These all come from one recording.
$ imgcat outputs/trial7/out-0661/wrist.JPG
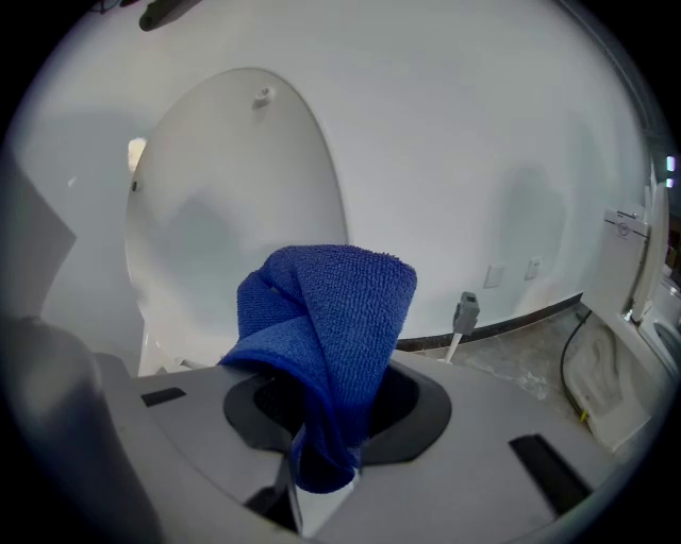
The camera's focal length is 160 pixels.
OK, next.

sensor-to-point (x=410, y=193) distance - 40.2 cm.
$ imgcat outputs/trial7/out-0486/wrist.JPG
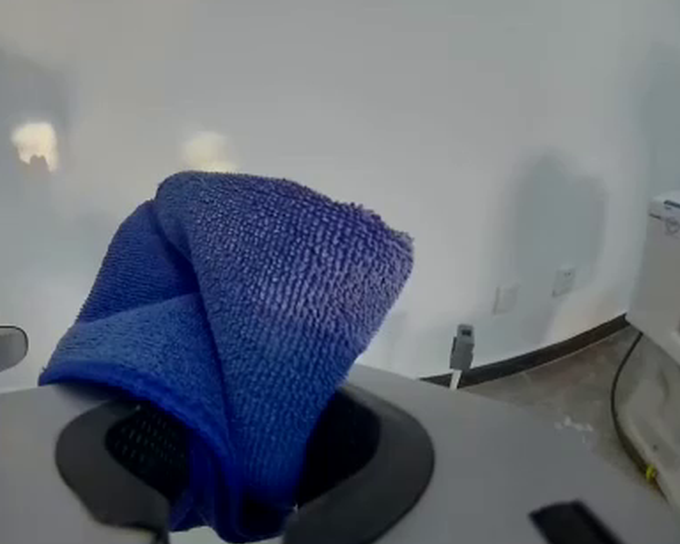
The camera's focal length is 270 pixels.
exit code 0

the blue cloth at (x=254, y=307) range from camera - 7.4 cm.
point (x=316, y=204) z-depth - 7.9 cm.
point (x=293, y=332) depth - 7.3 cm.
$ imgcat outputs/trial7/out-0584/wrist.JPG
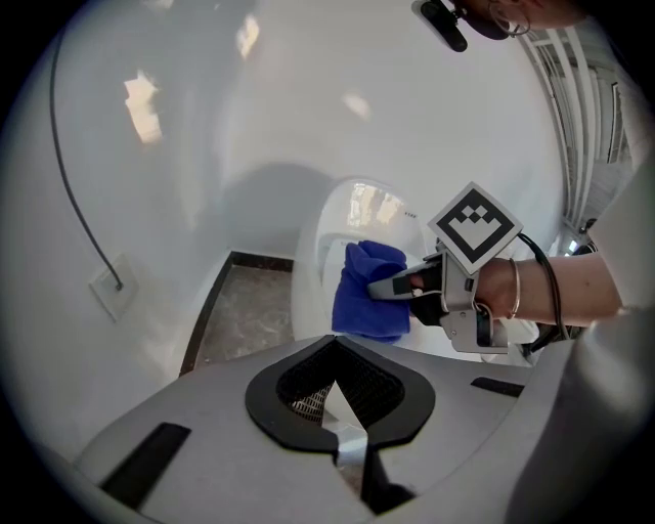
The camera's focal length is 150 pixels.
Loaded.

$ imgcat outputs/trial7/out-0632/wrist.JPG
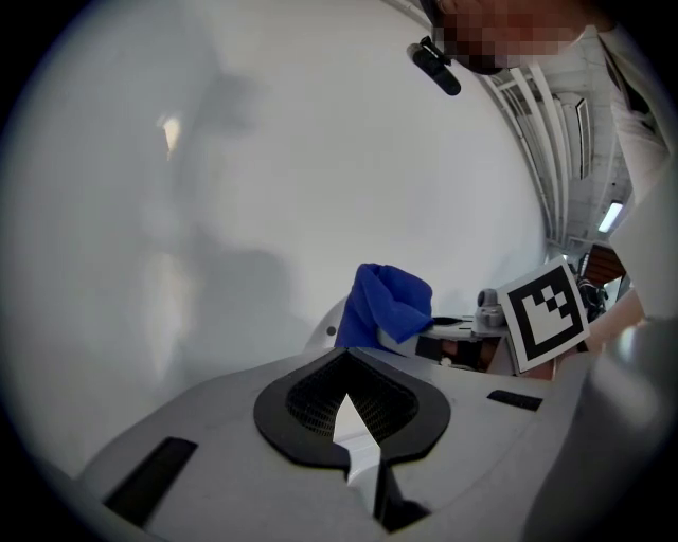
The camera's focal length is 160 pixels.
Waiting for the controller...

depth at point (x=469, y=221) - 75.3 cm.
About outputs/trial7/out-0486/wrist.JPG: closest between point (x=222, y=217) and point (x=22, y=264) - Point (x=222, y=217).
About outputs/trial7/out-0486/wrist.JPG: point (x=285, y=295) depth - 7.4 cm.
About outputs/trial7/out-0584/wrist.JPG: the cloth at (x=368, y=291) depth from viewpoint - 20.9 cm.
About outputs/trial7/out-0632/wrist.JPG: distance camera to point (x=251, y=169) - 38.3 cm.
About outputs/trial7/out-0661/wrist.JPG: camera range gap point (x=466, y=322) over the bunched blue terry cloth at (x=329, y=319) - 27.2 cm.
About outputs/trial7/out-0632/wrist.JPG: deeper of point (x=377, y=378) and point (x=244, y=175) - Point (x=244, y=175).
